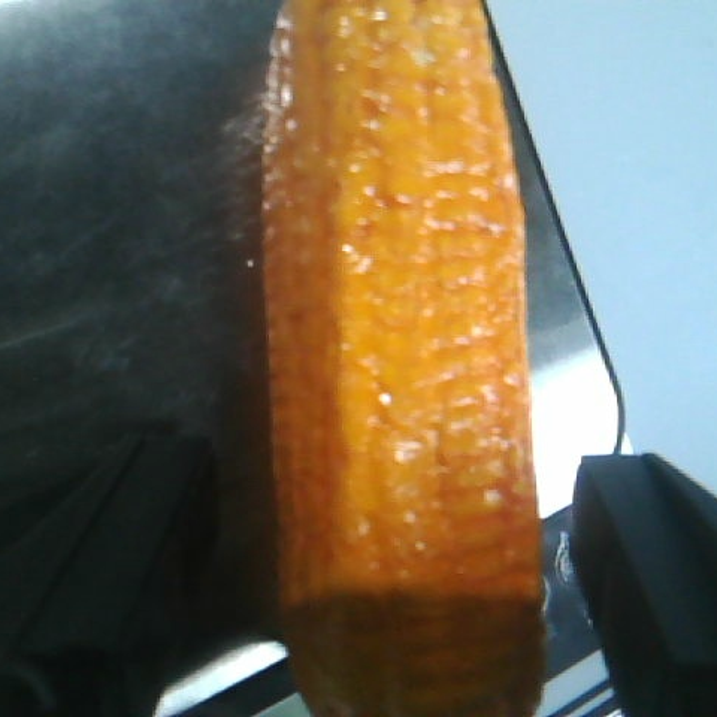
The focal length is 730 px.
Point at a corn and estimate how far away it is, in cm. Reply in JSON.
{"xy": [411, 583], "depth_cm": 9.2}
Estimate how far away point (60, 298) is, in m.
0.123
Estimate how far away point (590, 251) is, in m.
0.202
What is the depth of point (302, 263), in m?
0.102
